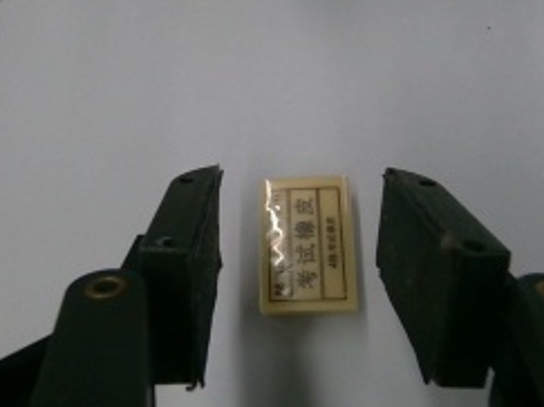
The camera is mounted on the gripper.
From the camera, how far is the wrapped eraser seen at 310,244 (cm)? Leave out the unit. 11.6
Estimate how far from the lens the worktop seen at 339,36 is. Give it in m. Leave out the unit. 0.151
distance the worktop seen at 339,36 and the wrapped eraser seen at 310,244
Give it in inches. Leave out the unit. 2.8
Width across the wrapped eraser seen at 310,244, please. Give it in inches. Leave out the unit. 0.8
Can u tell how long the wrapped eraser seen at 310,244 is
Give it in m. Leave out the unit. 0.032
